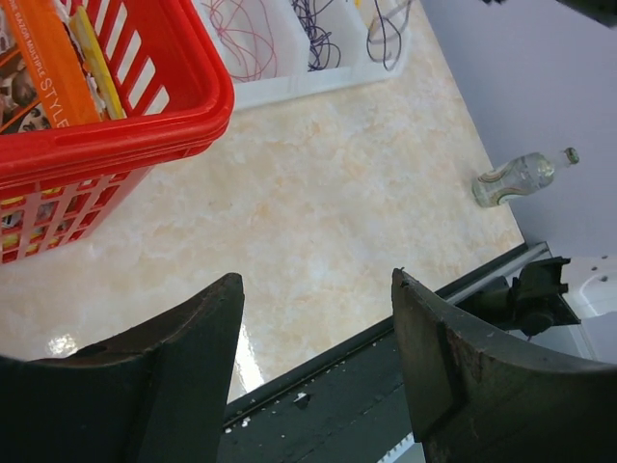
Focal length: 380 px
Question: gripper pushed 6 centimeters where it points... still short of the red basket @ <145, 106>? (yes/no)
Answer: Yes

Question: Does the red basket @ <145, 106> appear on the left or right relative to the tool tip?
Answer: left

